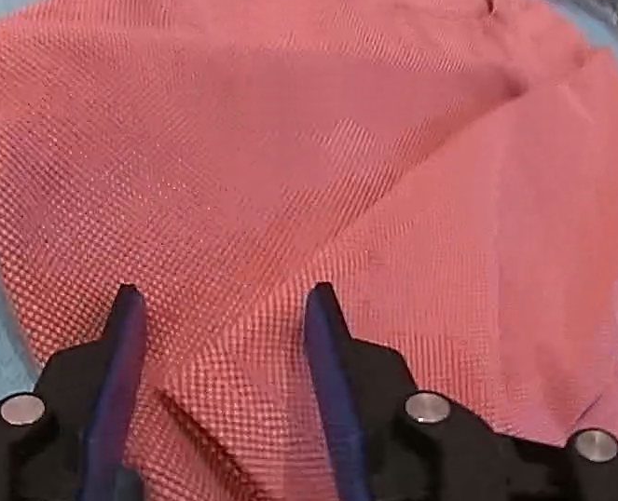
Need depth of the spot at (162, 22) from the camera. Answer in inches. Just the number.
5.9

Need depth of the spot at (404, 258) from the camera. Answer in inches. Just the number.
5.9

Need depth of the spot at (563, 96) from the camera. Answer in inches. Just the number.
10.2

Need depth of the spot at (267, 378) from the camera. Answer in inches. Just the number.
4.6

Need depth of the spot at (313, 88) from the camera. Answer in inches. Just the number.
6.9

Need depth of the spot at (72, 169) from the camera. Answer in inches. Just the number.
4.7

